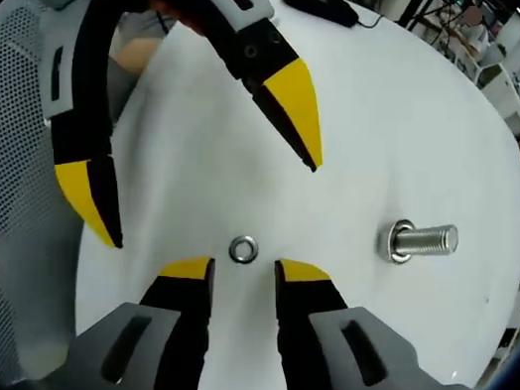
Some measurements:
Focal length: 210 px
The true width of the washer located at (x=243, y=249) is 2 centimetres.
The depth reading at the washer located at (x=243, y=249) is 13 centimetres.
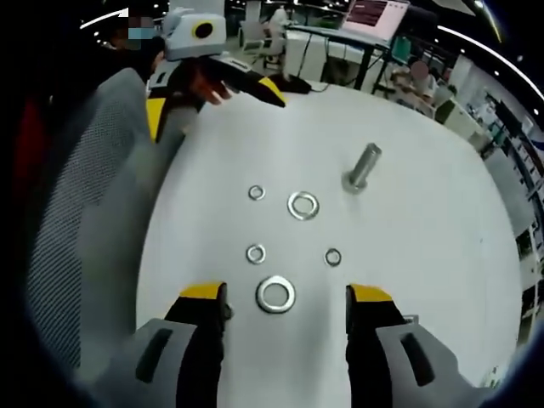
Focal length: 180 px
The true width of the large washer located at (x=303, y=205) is 4 centimetres.
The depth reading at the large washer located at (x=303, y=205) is 20 centimetres.
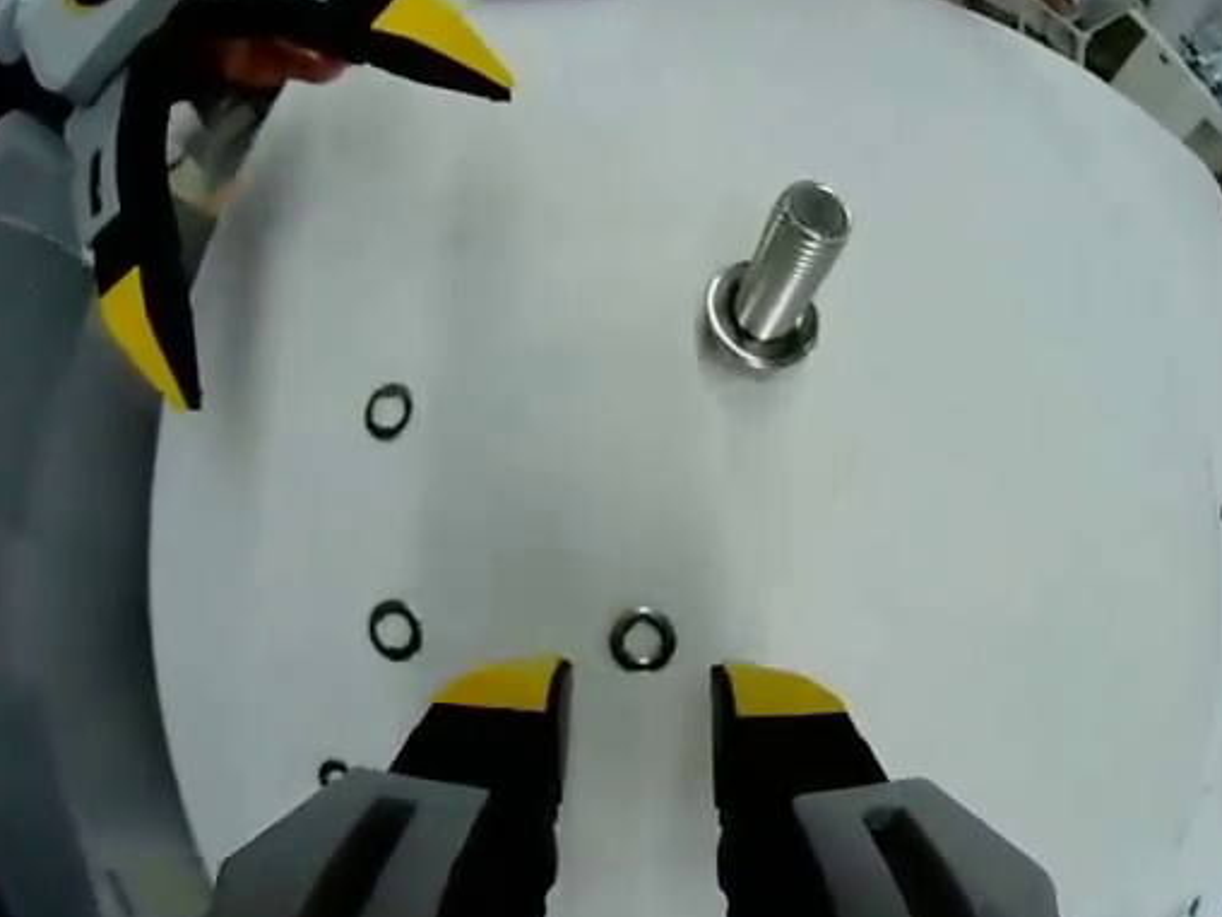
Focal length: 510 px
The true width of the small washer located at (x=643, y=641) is 2 centimetres.
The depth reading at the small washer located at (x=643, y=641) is 14 centimetres.
